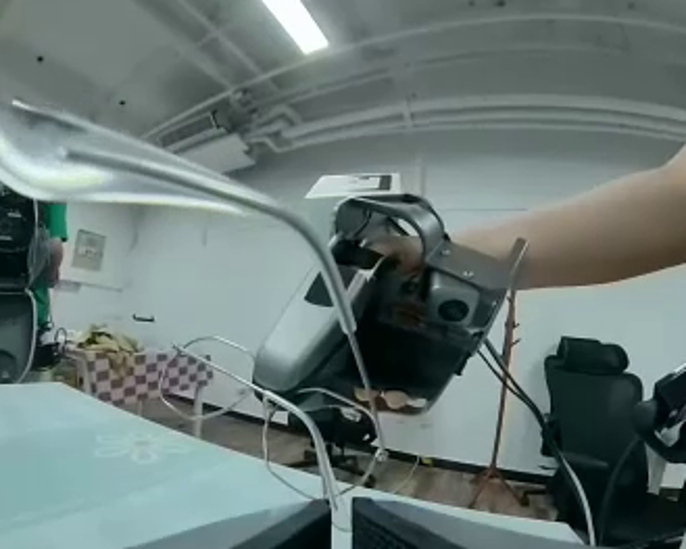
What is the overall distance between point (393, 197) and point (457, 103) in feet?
8.964

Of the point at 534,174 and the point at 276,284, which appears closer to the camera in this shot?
the point at 534,174

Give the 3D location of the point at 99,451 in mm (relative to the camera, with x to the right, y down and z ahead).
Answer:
(-352, 234, 330)

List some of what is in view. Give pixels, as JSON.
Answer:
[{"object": "glasses", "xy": [132, 170]}]

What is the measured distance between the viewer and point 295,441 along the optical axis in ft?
7.806

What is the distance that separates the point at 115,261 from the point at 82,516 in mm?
4907

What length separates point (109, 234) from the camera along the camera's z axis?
156.39 inches

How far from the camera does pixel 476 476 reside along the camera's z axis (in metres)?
2.013

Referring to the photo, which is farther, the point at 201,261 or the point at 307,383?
the point at 201,261

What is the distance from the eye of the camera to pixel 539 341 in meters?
2.192

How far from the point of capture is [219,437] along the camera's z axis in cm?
226.2

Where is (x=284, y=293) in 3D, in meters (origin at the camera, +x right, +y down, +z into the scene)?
(-0.571, 0.175, 3.072)

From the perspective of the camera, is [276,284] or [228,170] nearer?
[276,284]

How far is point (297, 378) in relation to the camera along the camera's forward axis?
0.441 ft

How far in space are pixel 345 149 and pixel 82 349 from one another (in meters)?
2.886

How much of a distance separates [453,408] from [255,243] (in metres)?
2.529

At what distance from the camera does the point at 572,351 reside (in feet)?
4.876

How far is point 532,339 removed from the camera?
2.214m
